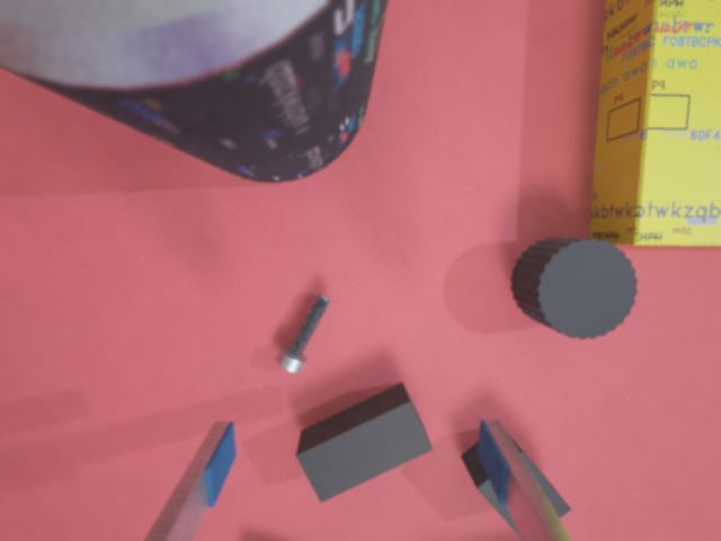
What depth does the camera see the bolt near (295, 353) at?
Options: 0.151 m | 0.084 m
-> 0.151 m
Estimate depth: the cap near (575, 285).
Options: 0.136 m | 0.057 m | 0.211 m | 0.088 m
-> 0.136 m
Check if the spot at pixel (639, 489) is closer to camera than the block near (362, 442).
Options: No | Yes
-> No
